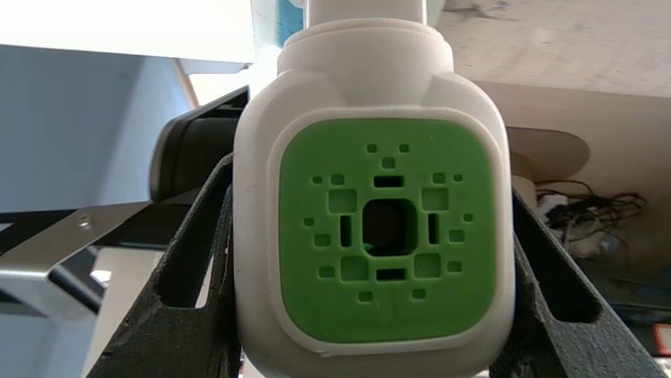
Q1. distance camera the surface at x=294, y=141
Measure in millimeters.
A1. It's 91 millimeters away.

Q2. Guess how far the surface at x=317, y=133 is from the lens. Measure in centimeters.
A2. Around 9.1 centimeters.

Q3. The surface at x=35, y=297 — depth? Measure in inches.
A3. Estimated at 15.1 inches.

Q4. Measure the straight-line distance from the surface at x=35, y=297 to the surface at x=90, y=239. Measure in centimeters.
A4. About 8.3 centimeters.

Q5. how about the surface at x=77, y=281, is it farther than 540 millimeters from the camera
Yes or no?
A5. No.

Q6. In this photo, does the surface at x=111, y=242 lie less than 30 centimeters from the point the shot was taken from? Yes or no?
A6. No.

